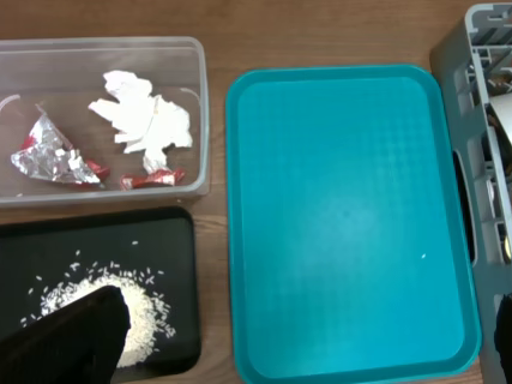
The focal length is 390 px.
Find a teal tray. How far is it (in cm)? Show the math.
Position in the image: (353, 287)
Endpoints: (229, 229), (462, 220)
Apparent size = √((462 - 229)² + (229 - 220)²) = 233 px
Real size ≈ 30.4 cm
Depth = focal length · real size / apparent size = 390 · 30.4 / 233 = 50.9 cm
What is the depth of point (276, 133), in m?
0.534
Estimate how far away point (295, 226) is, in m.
0.507
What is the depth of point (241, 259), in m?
0.490
